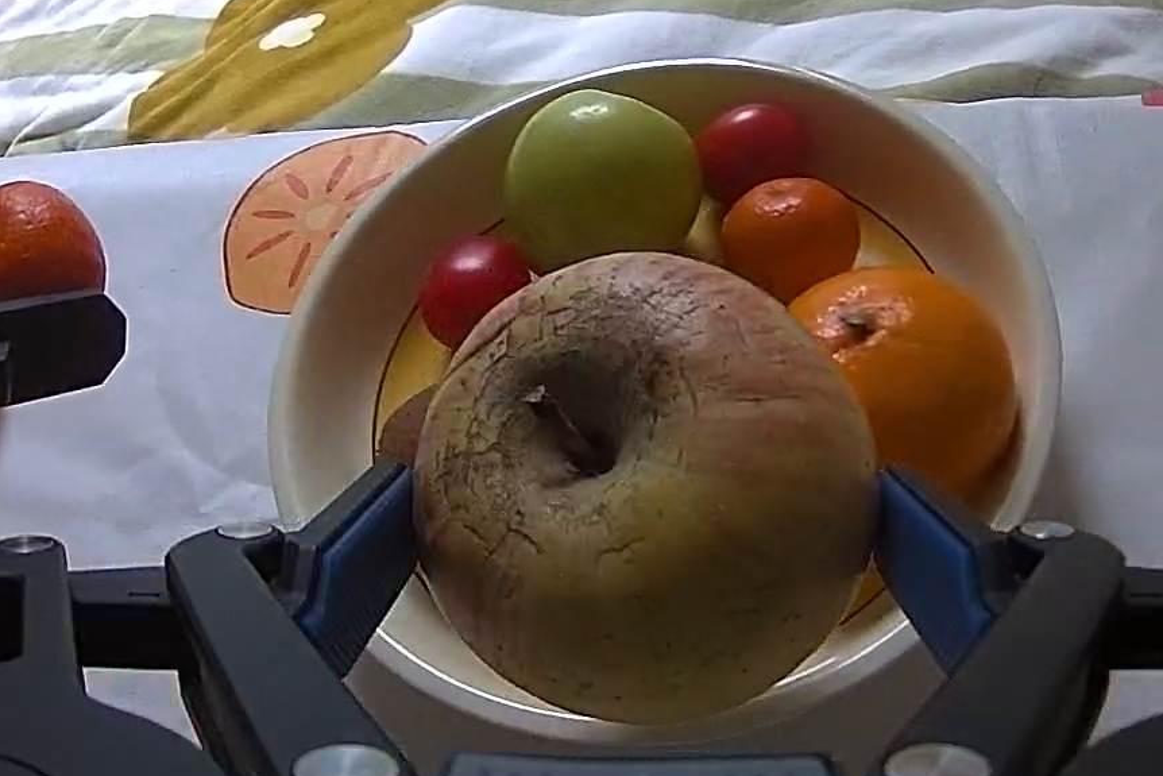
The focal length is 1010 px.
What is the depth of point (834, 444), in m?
0.119
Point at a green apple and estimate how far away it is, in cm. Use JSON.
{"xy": [597, 176], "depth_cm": 26.4}
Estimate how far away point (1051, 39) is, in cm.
57.1
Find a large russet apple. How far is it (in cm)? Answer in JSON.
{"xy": [641, 462], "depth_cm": 11.7}
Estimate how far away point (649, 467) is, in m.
0.116
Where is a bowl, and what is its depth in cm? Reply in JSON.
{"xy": [356, 352], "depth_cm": 27.9}
